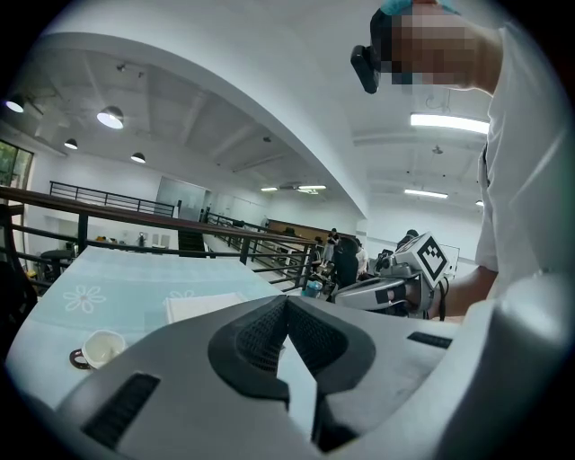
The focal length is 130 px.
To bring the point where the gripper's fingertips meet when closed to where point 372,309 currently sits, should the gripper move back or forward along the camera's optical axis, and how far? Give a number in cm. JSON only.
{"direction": "forward", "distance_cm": 4.5}

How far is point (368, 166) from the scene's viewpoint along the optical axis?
11.765ft

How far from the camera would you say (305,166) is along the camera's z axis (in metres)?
4.546

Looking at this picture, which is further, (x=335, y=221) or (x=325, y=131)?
(x=335, y=221)

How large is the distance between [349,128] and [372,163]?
1397 mm

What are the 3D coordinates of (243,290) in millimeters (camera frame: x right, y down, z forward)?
(-217, 302, 622)

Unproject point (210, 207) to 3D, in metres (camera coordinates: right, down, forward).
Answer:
(-3.515, -1.006, 5.764)

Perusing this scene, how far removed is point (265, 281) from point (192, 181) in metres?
6.295

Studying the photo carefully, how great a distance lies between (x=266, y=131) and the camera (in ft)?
10.695

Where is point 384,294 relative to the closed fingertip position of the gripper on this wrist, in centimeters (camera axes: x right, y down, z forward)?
(12.4, 3.4, 4.0)

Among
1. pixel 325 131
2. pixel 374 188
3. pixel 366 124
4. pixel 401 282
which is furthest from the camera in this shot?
pixel 374 188

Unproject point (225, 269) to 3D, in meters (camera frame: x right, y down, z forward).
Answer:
(-0.386, 0.256, 0.802)

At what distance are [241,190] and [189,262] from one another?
6420 millimetres

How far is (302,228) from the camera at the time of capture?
6.044 metres

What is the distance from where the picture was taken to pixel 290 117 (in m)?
1.296

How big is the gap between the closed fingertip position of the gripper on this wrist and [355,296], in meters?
0.107

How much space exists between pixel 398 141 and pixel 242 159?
17.511 ft

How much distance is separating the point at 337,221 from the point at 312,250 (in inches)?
140.34

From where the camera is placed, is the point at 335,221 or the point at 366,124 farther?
the point at 335,221

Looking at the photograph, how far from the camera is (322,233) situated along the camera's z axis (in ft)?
18.312

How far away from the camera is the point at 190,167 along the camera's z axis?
15.738 ft

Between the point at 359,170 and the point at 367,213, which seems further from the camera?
the point at 367,213

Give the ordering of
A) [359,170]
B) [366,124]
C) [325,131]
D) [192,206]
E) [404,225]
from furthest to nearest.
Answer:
[192,206], [404,225], [359,170], [366,124], [325,131]

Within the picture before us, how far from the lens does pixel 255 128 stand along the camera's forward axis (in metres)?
3.166

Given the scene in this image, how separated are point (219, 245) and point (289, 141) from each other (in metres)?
4.016

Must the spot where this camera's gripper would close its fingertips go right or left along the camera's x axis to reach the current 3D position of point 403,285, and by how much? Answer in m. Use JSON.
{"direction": "right", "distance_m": 0.157}

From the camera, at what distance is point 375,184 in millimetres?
4299
